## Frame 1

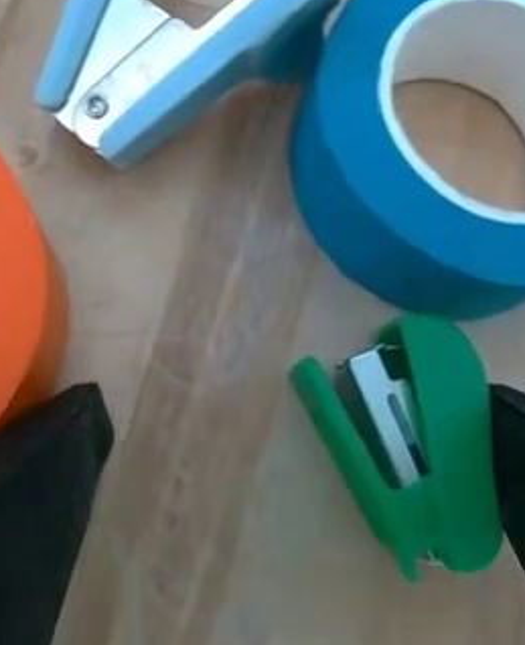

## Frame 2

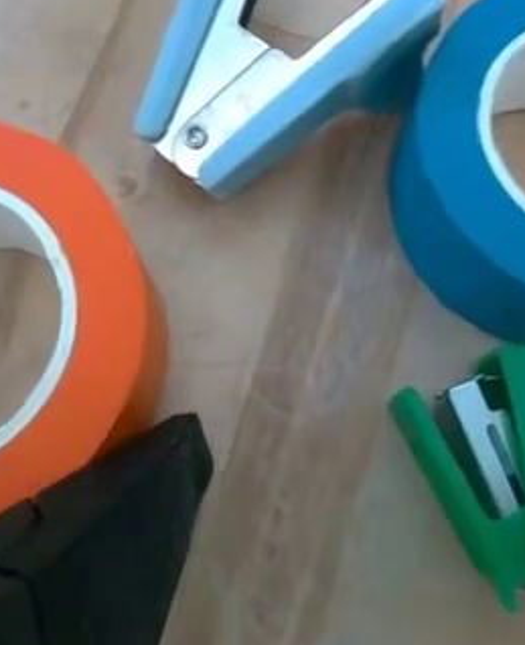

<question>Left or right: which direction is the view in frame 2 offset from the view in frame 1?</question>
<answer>left</answer>
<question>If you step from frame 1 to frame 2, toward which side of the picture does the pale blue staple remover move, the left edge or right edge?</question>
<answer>right edge</answer>
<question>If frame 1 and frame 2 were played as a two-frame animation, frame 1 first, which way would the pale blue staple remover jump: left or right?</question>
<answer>right</answer>
